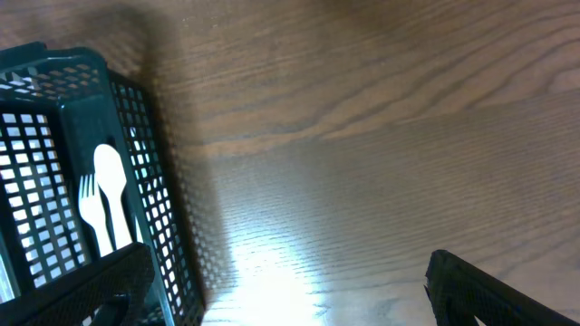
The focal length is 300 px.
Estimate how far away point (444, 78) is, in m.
0.284
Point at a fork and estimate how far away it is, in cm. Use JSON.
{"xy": [91, 208], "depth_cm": 30.9}
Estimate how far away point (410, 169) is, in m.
0.296
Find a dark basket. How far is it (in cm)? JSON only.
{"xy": [75, 108], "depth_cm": 30.7}
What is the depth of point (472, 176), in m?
0.292
